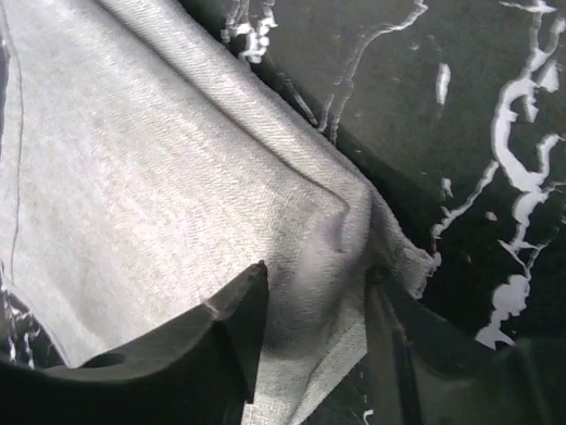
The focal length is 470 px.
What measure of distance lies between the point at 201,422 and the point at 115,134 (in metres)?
0.17

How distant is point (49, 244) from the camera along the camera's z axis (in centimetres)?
30.4

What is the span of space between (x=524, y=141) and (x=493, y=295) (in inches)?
1.70

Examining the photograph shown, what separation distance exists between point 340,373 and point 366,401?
0.01 metres

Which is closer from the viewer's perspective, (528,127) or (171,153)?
(528,127)

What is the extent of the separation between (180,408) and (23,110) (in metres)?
0.27

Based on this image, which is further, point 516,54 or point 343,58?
point 343,58

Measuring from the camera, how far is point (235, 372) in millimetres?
105

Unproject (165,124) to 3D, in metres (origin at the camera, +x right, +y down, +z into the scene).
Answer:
(-0.045, -0.034, 0.190)

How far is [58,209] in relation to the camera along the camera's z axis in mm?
283

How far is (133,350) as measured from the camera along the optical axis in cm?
8.4

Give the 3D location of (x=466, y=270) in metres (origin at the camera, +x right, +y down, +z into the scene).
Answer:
(0.052, 0.016, 0.129)

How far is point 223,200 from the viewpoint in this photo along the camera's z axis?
177 millimetres

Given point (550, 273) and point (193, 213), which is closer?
point (550, 273)

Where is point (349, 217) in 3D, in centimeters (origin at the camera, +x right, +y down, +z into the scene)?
(2.1, 0.2, 14.3)

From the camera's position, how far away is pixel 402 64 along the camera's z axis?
130 millimetres

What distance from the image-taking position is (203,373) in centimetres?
8.1

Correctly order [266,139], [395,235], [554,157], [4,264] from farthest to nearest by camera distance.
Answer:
[4,264], [266,139], [395,235], [554,157]

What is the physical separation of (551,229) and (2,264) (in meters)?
0.38

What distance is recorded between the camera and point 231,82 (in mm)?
165

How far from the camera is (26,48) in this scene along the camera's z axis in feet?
0.88

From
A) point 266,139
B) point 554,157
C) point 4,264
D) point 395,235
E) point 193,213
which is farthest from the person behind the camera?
point 4,264
